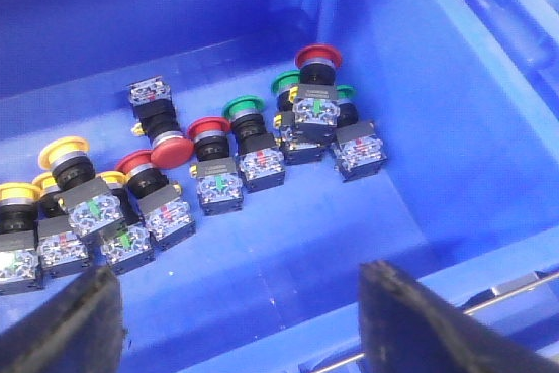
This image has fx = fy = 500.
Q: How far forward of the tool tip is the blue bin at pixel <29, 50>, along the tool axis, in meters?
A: roughly 0.333m
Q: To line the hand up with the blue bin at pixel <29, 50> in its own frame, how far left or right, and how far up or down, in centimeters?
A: left: 16.6cm and up: 3.0cm
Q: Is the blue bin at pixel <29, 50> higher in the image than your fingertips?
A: yes
